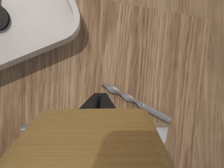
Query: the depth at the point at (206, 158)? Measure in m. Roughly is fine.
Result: 0.21 m
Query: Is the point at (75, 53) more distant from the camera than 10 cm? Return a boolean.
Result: true
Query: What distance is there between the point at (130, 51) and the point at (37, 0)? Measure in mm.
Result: 113 mm
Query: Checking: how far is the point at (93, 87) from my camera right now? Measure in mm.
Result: 165 mm
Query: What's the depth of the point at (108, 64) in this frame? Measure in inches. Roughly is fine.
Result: 7 in
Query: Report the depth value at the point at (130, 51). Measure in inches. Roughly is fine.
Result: 7 in
